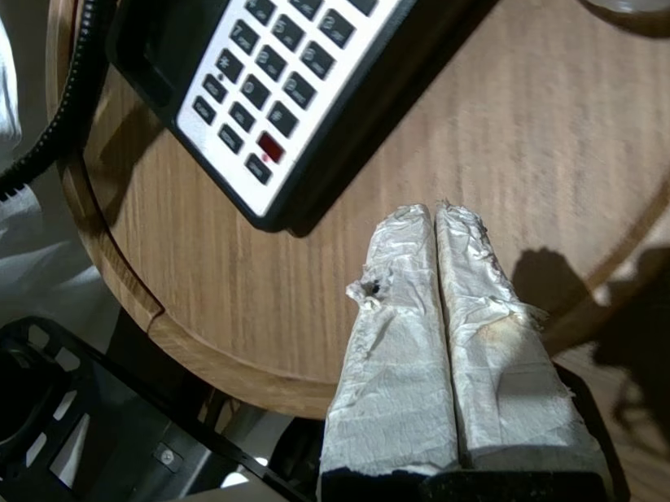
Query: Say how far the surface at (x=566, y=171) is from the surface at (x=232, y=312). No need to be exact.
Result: roughly 19cm
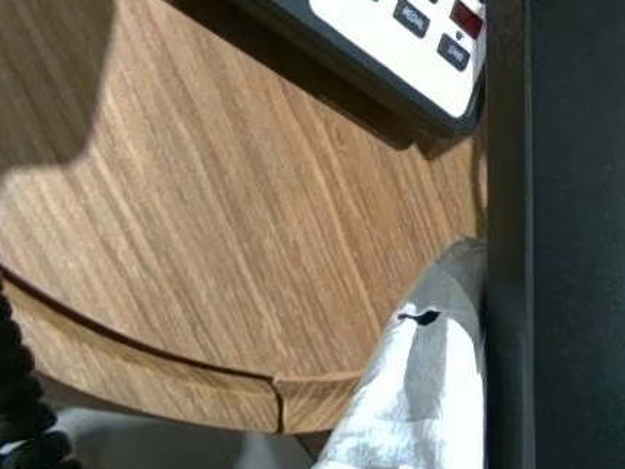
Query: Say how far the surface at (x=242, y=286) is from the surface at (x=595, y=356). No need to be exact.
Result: roughly 25cm
